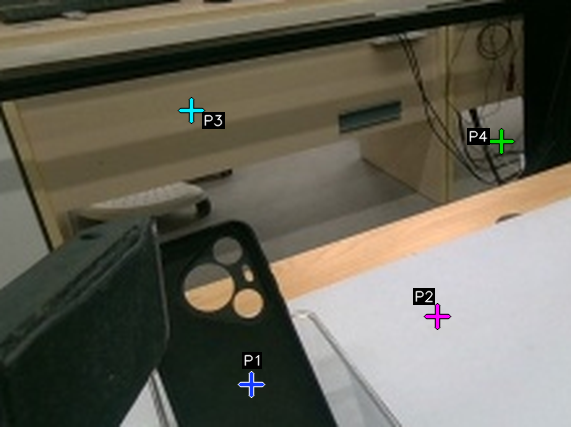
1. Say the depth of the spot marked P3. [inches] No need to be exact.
Depth: 57 inches.
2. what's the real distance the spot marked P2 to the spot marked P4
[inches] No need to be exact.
About 72 inches apart.
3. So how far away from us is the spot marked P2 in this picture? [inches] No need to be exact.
I'd say 17 inches.
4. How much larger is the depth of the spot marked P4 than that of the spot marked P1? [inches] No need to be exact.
Depth difference is 69 inches.
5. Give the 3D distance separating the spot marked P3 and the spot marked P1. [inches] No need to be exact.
47 inches
